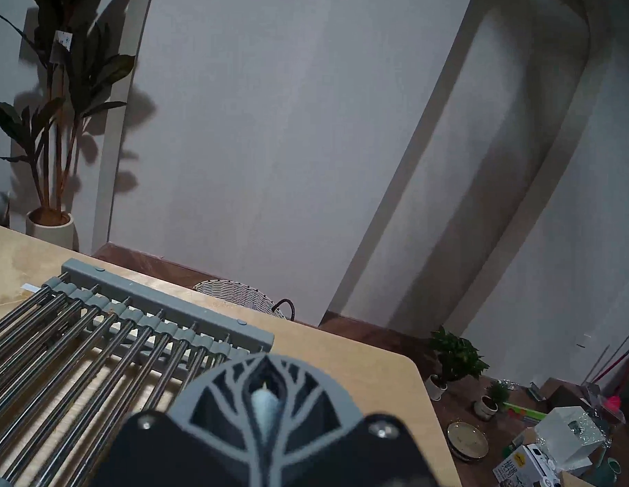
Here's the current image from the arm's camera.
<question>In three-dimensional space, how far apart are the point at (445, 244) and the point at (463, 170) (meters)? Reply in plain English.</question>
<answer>Straight line: 0.41 metres.</answer>
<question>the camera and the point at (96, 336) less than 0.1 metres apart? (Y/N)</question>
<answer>N</answer>
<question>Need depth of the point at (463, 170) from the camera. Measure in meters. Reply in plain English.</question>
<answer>Depth: 1.76 metres.</answer>
